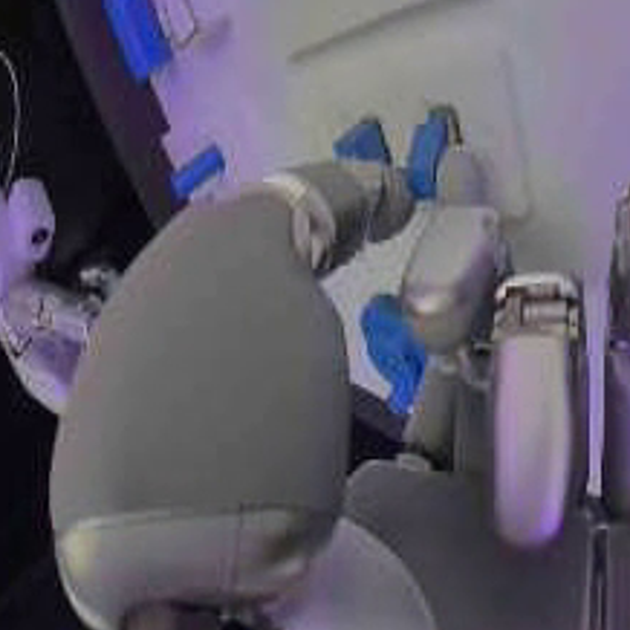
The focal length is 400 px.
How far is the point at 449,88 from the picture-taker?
0.120 metres

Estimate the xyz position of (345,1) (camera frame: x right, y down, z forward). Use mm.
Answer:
(8, -91, 126)

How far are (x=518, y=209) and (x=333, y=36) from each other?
9.0 cm

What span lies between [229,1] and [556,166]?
176 mm

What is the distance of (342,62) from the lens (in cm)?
15.1

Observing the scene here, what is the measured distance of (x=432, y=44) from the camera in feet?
0.385

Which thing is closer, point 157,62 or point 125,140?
point 157,62

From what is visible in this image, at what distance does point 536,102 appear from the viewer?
0.103 metres

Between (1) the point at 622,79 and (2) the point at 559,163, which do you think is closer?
(1) the point at 622,79

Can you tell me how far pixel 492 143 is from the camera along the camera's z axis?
0.119 m

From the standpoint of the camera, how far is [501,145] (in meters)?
0.117

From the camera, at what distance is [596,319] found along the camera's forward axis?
12.9 cm

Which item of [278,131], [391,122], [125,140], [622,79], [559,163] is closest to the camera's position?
[622,79]

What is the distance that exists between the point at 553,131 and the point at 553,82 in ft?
0.045

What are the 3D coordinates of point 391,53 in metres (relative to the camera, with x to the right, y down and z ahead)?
(0.027, -0.077, 0.131)

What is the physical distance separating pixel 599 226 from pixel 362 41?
4.15 inches

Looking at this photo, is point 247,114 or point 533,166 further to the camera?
point 247,114

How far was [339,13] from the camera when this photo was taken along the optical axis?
0.131 m

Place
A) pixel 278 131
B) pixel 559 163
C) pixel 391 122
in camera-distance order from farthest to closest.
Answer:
pixel 278 131 > pixel 391 122 > pixel 559 163

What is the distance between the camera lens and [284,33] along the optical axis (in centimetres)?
16.0

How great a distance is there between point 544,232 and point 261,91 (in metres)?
0.158

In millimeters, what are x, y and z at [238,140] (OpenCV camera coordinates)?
(-53, -91, 252)

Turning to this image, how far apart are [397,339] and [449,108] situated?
11.8 centimetres
